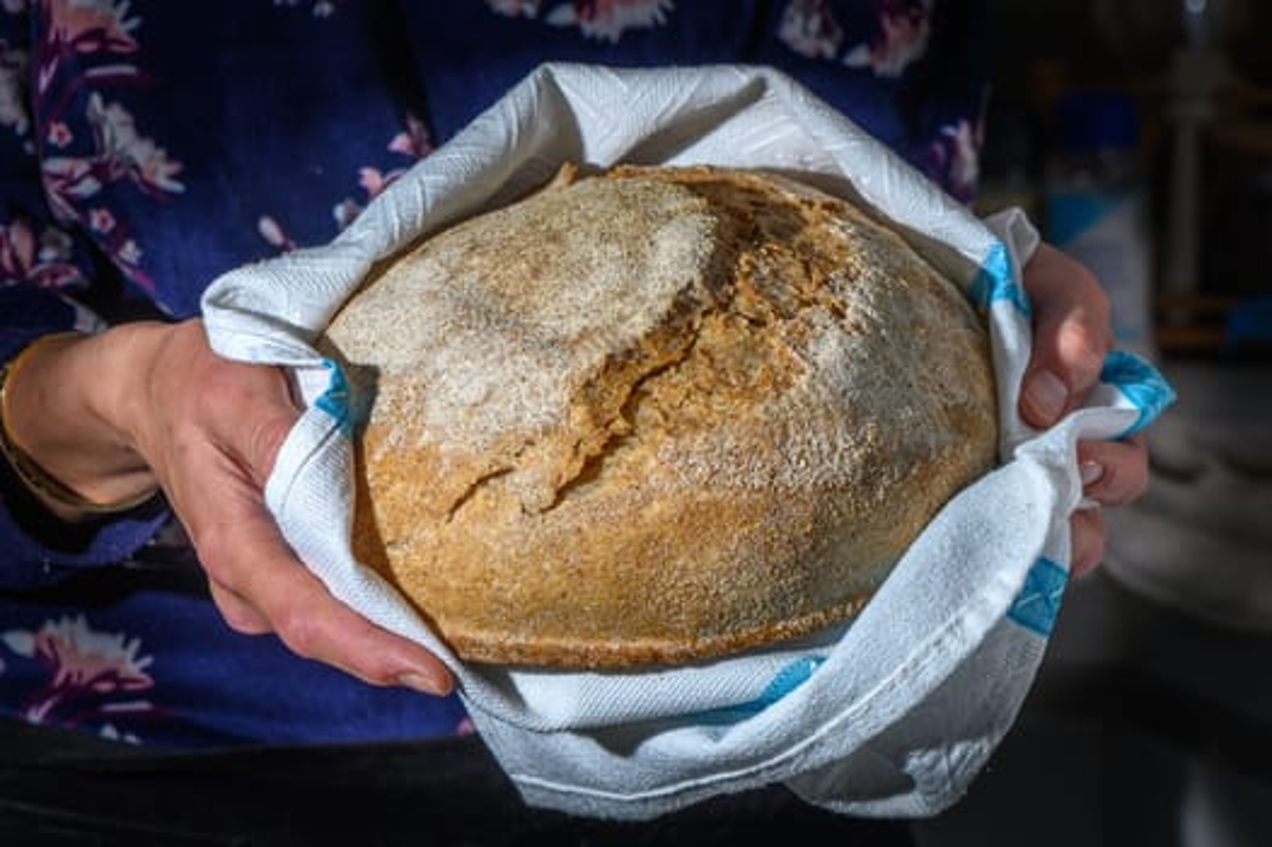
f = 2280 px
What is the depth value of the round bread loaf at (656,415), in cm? 83.4
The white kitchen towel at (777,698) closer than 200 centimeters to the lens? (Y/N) Y
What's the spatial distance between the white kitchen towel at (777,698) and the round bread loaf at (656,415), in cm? 11.6
